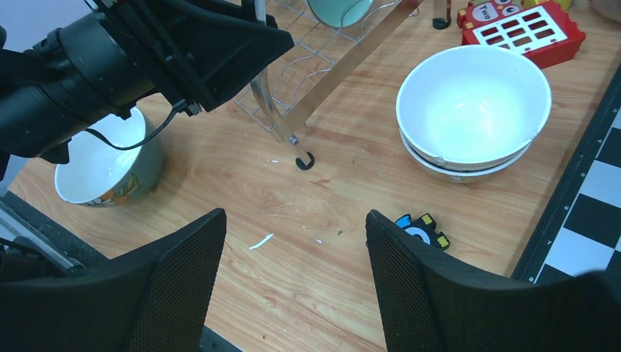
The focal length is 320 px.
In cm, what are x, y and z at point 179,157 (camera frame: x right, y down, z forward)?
(-19.4, -2.6, 47.7)

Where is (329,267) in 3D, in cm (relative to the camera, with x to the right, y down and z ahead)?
(2.4, 9.9, 33.6)

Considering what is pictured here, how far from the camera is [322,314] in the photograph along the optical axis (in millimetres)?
318

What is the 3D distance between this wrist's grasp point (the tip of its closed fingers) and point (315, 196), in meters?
0.23

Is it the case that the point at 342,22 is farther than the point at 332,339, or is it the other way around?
the point at 342,22

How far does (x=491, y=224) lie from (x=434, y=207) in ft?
0.18

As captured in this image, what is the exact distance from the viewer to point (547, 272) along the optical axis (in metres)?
0.26

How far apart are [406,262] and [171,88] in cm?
18.8

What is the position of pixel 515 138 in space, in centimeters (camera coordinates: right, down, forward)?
(17.3, -2.9, 26.0)

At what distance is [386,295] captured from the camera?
107mm

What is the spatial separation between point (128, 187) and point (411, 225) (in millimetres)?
349

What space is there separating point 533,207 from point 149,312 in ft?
1.10

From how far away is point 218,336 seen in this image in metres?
0.35

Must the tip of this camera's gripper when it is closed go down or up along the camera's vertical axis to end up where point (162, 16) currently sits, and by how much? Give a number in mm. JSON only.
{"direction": "up", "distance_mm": 113}

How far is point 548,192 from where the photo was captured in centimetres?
29.7

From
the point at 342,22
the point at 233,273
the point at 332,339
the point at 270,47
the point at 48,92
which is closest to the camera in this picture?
the point at 48,92

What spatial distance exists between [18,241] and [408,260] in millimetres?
653

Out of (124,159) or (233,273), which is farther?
(124,159)

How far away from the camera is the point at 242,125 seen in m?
0.46

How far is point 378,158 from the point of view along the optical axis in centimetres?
36.9

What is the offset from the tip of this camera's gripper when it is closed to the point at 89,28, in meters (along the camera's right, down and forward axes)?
(-0.125, -0.107, 0.038)

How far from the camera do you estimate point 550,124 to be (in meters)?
0.32

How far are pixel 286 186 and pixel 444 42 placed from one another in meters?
0.28

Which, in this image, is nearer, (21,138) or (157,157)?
(21,138)

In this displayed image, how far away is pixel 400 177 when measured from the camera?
13.82 inches

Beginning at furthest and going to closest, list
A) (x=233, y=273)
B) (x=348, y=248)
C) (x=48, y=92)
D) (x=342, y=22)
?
(x=342, y=22) > (x=233, y=273) > (x=348, y=248) > (x=48, y=92)

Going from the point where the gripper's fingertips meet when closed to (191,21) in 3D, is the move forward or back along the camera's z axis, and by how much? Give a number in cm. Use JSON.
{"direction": "forward", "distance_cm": 4.6}
